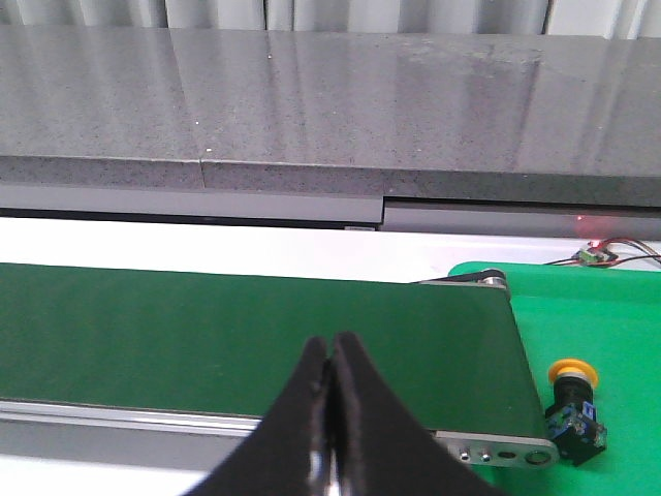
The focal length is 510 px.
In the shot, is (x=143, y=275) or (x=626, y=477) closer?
(x=626, y=477)

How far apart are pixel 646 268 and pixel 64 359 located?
1.936 ft

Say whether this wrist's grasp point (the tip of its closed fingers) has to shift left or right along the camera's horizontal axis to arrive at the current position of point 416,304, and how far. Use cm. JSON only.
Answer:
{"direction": "right", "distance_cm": 7.4}

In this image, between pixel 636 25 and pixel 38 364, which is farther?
pixel 636 25

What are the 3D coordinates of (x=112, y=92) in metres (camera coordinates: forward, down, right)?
(0.772, -0.216, -0.324)

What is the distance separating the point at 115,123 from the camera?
26.77 inches

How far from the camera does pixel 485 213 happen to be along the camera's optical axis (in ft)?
2.051

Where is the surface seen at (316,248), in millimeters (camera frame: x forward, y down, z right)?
(615, 15, -13)

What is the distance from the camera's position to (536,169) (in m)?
0.577

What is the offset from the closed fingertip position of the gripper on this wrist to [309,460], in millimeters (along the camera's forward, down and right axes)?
(-48, -2, -5)

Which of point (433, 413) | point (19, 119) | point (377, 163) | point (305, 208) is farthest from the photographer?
point (19, 119)

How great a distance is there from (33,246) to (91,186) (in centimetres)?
9.7

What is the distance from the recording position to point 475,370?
380 mm

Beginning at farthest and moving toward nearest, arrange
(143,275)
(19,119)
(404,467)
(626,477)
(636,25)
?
(636,25)
(19,119)
(143,275)
(626,477)
(404,467)

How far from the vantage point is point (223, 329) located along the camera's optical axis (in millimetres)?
415

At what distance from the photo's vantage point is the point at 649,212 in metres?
0.608

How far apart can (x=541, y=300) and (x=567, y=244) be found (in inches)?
4.75

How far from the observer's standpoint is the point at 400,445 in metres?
0.071

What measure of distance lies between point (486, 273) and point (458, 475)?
426 mm

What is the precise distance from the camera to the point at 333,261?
1.949 ft

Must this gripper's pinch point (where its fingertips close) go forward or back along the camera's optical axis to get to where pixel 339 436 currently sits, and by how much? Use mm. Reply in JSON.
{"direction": "back", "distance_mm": 25}

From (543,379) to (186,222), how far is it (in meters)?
0.453

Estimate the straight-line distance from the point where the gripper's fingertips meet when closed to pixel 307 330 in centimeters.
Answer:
30.1

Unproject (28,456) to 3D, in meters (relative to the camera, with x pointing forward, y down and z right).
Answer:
(0.401, 0.172, -0.234)

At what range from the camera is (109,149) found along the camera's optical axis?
61.8 centimetres

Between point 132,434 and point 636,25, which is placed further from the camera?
point 636,25

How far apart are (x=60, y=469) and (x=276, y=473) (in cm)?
41.1
